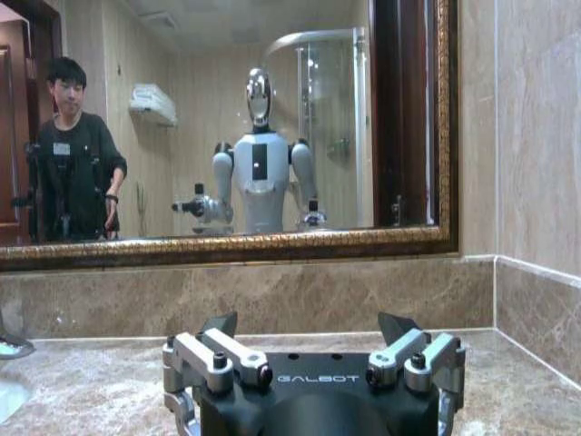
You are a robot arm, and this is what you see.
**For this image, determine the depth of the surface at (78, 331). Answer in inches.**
28.2 inches

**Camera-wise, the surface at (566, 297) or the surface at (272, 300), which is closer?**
The surface at (566, 297)

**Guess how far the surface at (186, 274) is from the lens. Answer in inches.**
27.4 inches

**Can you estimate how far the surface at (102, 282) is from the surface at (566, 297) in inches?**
36.6 inches

